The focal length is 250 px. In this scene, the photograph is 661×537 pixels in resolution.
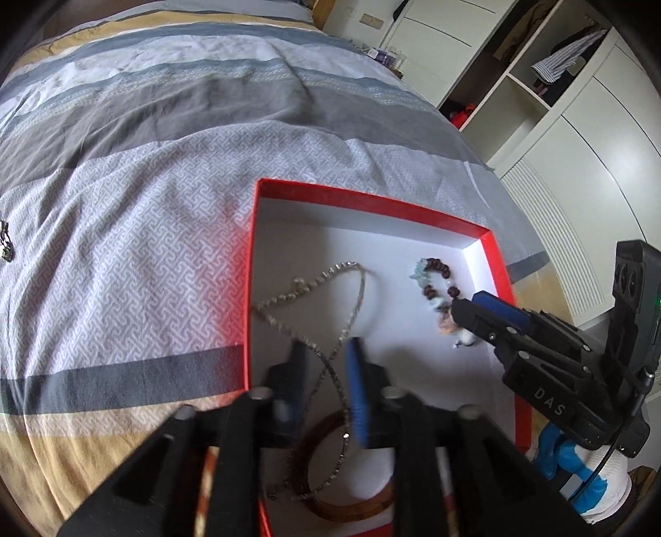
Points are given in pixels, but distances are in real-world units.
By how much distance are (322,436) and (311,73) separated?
0.49 meters

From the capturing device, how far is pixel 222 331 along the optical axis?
121 mm

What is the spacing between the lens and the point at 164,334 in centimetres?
10.9

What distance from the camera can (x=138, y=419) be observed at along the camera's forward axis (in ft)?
0.28

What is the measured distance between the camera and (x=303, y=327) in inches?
5.59

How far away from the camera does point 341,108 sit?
0.28 meters

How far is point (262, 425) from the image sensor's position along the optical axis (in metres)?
0.07

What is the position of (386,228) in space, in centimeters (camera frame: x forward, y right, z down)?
(18.5, 4.5, -3.7)

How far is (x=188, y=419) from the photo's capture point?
0.06 meters

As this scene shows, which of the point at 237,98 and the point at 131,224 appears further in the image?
the point at 237,98

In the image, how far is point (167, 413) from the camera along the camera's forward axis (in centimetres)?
9.3

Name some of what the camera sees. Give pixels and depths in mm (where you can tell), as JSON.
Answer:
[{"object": "silver chain necklace", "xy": [360, 285]}, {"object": "red box", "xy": [372, 198], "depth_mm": 156}, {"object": "brown bangle", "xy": [351, 504]}, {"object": "beaded bracelet", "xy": [434, 285]}]

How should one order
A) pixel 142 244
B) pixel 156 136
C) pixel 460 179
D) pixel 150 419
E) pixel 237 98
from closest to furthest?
1. pixel 150 419
2. pixel 142 244
3. pixel 156 136
4. pixel 237 98
5. pixel 460 179

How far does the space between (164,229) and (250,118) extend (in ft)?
0.48

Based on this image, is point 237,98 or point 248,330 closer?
point 248,330

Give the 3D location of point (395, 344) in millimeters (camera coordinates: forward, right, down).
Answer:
(158, 44, 44)

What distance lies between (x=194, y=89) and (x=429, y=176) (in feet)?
0.98

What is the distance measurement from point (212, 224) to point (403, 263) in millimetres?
139
